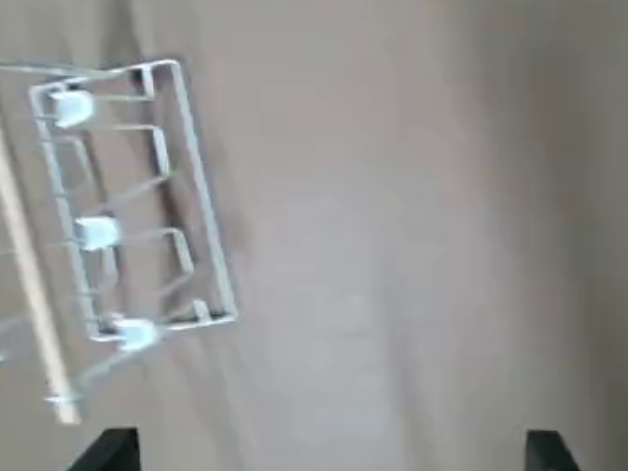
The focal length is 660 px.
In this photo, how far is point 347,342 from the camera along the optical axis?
0.577 meters

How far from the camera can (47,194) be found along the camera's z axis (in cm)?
59.9

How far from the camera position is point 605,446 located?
1.809ft

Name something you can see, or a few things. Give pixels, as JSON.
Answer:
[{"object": "small wire-frame cup rack", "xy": [106, 221]}]

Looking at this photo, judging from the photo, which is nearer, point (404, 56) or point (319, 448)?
point (404, 56)

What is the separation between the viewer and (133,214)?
59.0cm

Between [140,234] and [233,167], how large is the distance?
0.341ft

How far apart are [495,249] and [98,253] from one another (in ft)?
1.147

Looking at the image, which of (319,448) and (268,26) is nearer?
(268,26)

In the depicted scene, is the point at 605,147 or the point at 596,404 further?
the point at 596,404

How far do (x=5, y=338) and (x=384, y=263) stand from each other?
1.183ft

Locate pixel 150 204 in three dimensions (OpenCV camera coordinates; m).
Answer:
(-0.141, -0.027, 0.586)

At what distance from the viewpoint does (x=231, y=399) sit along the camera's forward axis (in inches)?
23.83

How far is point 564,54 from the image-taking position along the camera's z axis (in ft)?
1.661

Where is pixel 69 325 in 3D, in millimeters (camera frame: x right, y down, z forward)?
(-221, 82, 615)

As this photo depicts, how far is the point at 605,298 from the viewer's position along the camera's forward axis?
1.744 feet

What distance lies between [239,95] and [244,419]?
0.291 meters

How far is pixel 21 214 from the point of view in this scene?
41.8 cm
